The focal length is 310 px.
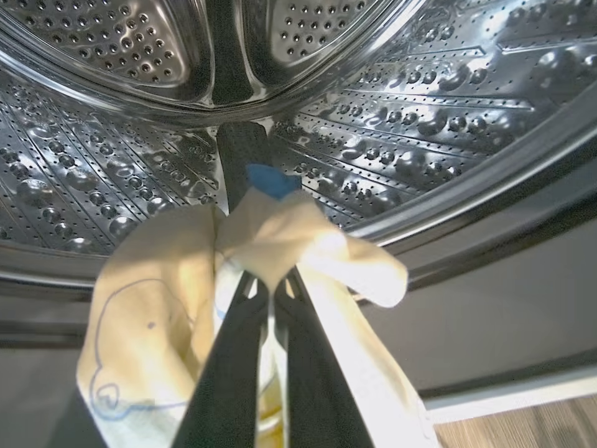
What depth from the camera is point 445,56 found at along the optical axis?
0.270 meters

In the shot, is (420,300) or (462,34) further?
(462,34)

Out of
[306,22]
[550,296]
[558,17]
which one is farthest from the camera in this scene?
[306,22]

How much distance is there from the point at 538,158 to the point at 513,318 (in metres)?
0.065

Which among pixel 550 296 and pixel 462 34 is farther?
pixel 462 34

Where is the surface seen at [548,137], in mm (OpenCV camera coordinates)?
(103, -36, 131)

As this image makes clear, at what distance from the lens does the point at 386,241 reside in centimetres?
17.0

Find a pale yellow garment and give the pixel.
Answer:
(274, 239)

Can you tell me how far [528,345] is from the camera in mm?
121

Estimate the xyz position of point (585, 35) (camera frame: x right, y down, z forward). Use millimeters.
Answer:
(186, -122, 197)

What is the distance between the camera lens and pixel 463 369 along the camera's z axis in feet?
0.436

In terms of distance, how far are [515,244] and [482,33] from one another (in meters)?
0.210

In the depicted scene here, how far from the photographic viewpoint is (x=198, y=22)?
29.1 centimetres

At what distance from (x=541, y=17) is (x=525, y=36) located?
0.014 m

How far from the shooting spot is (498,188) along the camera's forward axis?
14.0 cm

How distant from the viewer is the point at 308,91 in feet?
1.176

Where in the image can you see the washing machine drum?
(63, 155)

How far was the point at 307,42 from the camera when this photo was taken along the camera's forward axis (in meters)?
0.328

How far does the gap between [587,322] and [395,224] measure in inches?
3.35
